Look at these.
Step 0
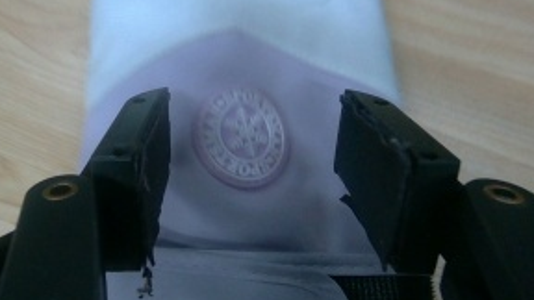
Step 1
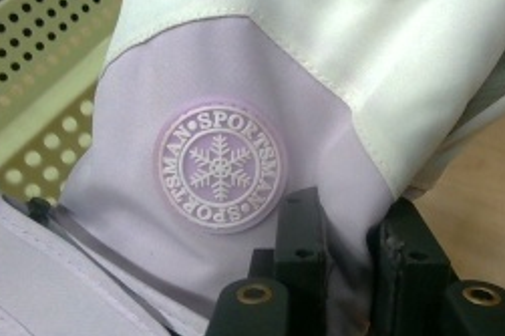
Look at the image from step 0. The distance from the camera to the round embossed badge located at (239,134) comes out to 0.104 m.
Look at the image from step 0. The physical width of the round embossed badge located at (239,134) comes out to 0.022 m.
